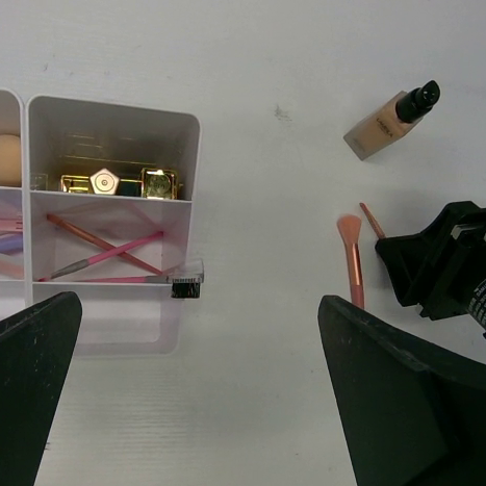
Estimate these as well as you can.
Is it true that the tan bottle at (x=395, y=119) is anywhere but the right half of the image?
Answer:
no
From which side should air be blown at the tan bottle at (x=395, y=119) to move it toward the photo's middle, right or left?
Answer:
right
